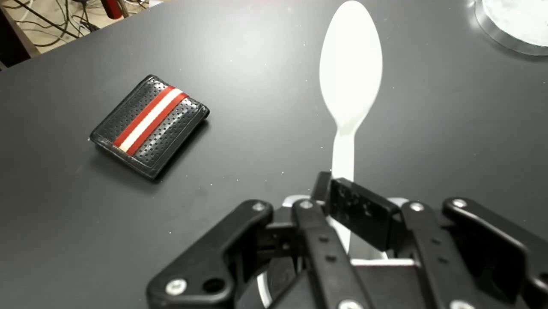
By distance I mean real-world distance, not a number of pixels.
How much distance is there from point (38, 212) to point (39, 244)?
34 mm

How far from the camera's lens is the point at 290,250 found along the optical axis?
0.402 feet

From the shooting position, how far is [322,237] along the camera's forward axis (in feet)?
0.323

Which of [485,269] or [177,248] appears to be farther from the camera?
[177,248]

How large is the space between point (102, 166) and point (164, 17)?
240 mm

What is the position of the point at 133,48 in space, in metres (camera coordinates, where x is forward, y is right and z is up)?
(0.427, -0.193, 0.146)

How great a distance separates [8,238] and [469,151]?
51.9 cm

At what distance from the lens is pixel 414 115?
1.349ft

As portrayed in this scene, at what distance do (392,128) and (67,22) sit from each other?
4.519ft

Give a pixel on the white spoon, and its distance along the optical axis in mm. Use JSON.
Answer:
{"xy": [350, 68], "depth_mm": 186}

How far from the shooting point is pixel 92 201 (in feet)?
1.092

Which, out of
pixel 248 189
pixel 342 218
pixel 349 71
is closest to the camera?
pixel 342 218

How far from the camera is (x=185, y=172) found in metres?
0.354

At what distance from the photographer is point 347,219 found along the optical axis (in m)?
0.142

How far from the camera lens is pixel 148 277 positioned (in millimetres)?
304

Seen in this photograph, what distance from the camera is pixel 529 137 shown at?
40.9cm

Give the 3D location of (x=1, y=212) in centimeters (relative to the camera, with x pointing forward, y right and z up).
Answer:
(32.2, -28.0, -5.7)

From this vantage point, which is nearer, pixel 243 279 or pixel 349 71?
pixel 243 279
